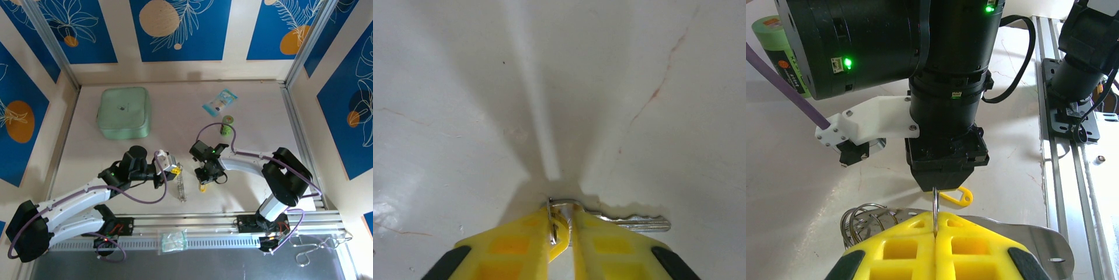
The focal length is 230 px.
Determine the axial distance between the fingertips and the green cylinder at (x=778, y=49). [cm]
About 24.9 cm.
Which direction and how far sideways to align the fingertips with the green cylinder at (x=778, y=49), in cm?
Left: 20.6 cm.
